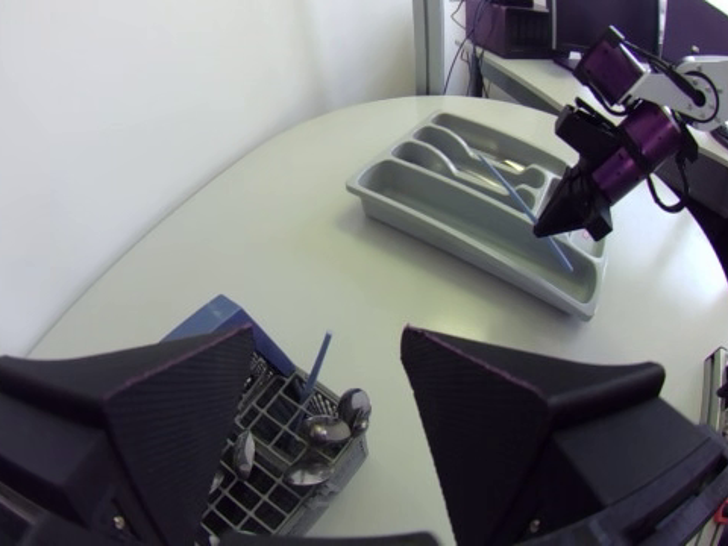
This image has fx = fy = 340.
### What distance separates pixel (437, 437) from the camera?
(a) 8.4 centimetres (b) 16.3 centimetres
(a)

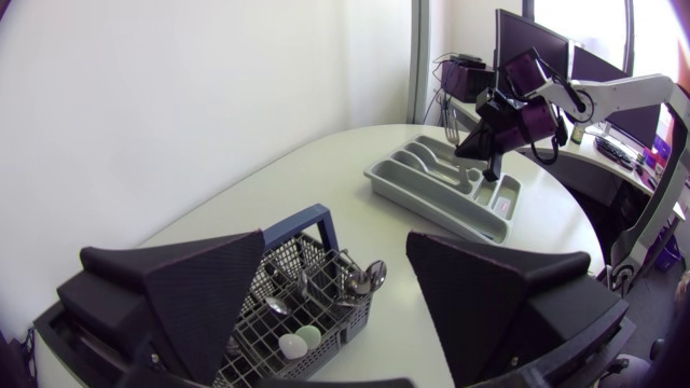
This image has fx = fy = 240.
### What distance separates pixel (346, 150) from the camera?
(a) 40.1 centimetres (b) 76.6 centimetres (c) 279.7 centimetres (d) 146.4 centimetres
(b)

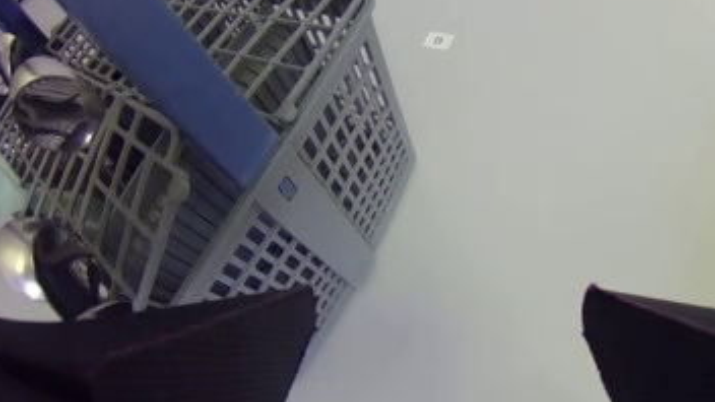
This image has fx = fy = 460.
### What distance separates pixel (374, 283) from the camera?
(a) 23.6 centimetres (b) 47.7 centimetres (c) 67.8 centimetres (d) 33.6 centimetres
(a)

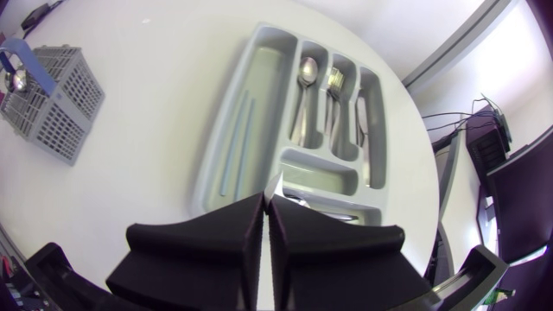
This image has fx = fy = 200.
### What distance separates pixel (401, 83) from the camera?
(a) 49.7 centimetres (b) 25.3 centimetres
(a)

